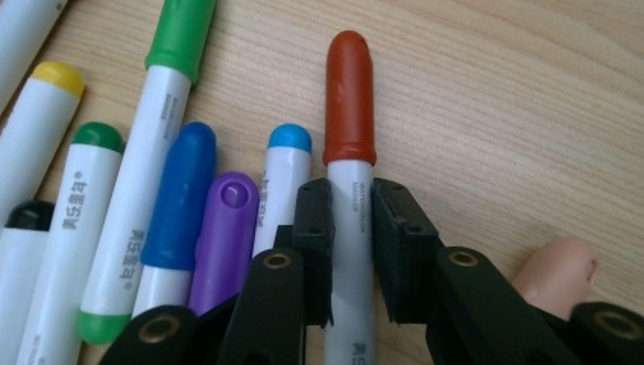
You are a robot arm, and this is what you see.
1. What's the actual width across the orange-red cap @ (350,98)? [mm] Just the number.
13
